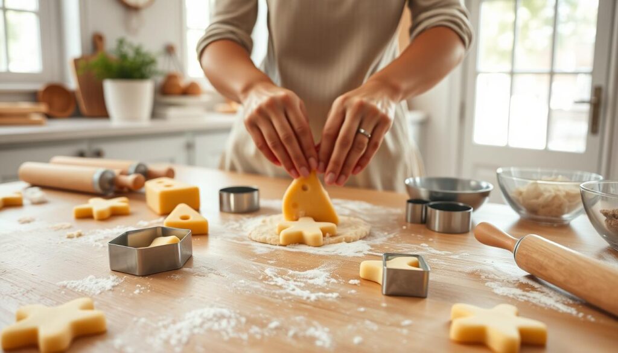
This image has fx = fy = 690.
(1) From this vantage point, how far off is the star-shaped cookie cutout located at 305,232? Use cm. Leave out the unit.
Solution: 88.3
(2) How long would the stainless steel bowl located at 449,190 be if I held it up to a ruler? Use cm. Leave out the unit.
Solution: 12.9
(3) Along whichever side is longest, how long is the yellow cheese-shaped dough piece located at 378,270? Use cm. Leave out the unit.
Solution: 6.5
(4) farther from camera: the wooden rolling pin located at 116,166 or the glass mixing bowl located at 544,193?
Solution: wooden rolling pin
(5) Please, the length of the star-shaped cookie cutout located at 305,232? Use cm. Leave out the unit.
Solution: 7.6
